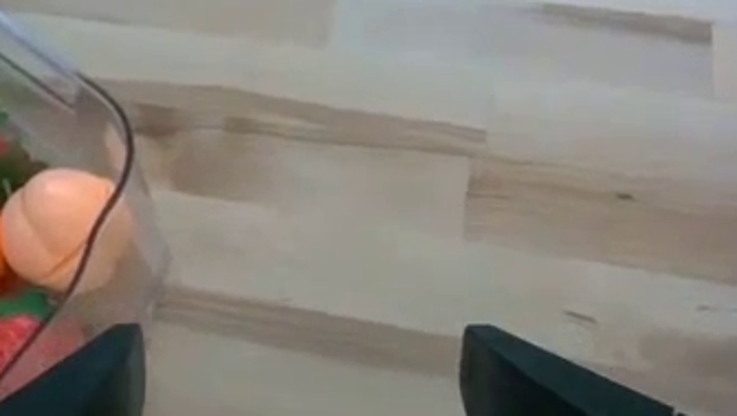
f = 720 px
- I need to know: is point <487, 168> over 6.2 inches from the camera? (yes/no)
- Yes.
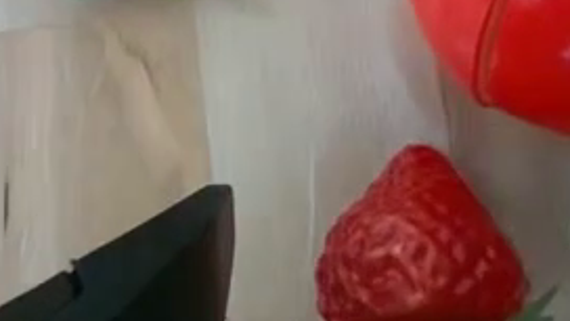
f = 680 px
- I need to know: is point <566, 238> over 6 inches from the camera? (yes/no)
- No.
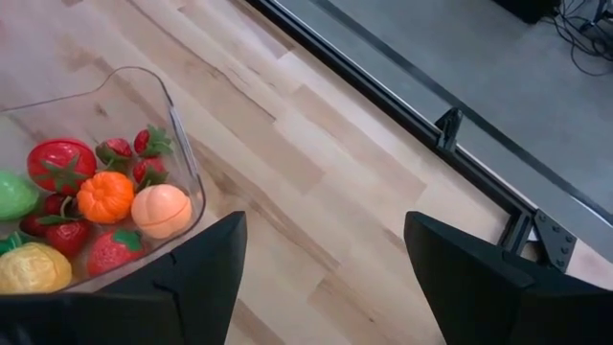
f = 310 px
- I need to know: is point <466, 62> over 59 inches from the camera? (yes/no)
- Yes.
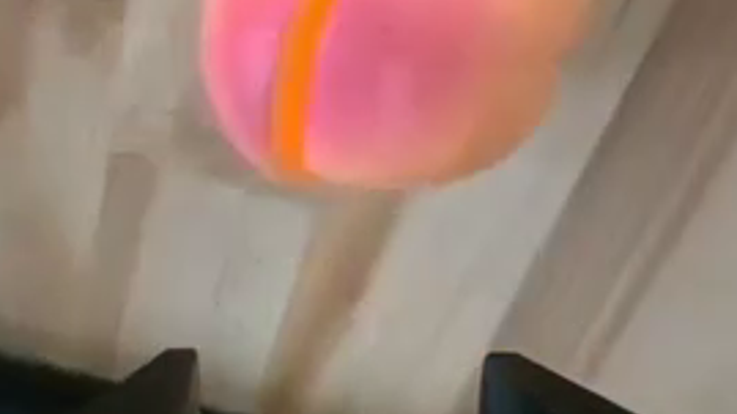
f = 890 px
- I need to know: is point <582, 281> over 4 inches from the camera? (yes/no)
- Yes.
